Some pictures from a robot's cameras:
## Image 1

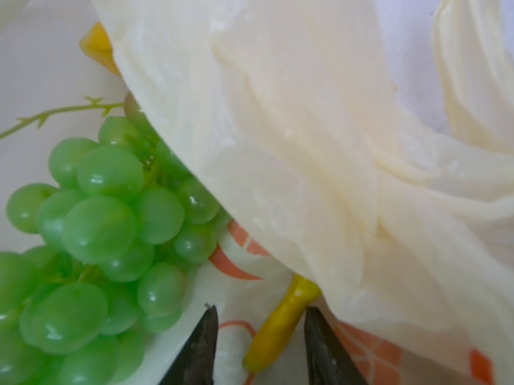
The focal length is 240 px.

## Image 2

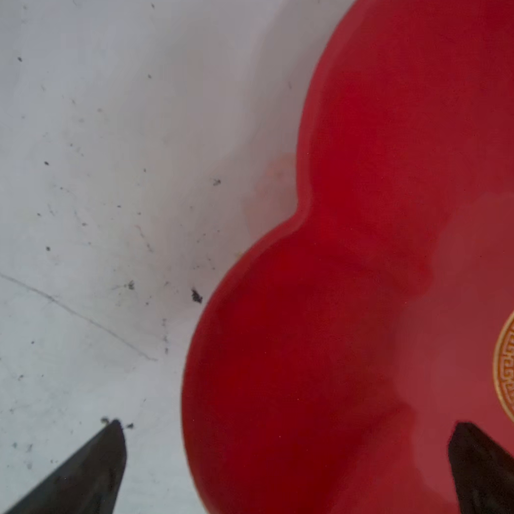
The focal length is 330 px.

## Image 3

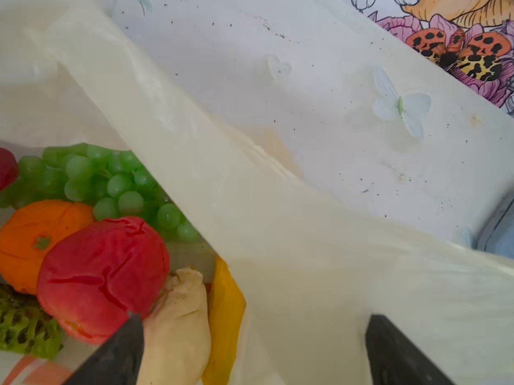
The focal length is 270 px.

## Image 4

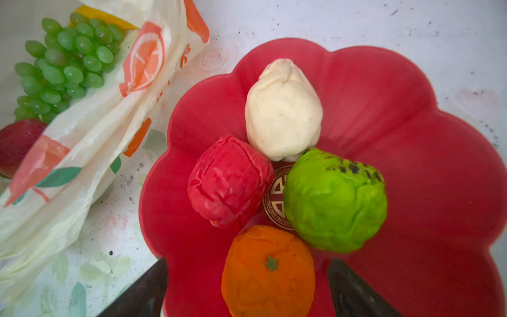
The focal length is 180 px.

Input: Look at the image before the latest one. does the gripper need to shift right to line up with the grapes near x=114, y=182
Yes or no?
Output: no
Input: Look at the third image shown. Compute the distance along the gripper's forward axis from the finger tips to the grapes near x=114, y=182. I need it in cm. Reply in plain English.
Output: Counting only the direction the gripper points, the grapes near x=114, y=182 is ahead of the jaw tips by 12.5 cm.
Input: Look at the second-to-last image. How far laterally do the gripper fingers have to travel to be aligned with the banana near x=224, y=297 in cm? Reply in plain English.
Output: Centering the tool tip on the banana near x=224, y=297 calls for a sideways translation of 2.4 cm left.
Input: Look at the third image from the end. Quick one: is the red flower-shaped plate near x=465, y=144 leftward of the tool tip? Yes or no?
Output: no
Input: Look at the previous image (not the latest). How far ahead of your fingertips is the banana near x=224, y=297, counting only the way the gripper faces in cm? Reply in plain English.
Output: In the gripper's forward direction, the gap from the tips to the banana near x=224, y=297 measures 9.8 cm.
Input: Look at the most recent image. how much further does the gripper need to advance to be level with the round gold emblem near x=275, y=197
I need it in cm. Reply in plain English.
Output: The approach-axis offset between the TCP and the round gold emblem near x=275, y=197 is 8.5 cm.
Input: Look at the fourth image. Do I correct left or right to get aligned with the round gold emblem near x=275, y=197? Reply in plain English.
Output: To reach the round gold emblem near x=275, y=197, the hand has to go right.
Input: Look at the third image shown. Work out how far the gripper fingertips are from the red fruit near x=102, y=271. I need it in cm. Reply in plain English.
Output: The red fruit near x=102, y=271 lies roughly 10.1 cm from the fingertips.
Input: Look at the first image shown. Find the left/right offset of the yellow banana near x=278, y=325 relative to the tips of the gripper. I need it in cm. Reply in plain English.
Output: With respect to the gripper tips, the lateral displacement of the yellow banana near x=278, y=325 is 0.8 cm right.
